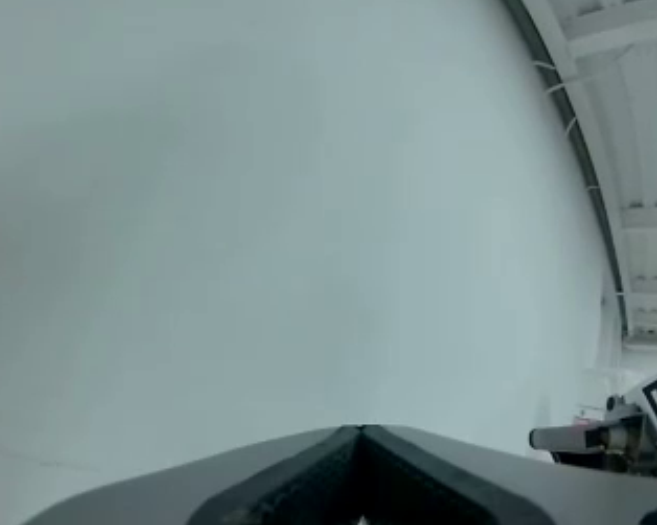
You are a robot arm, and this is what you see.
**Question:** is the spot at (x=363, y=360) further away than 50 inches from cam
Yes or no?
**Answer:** No.

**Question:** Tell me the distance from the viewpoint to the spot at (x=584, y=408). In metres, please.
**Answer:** 0.918

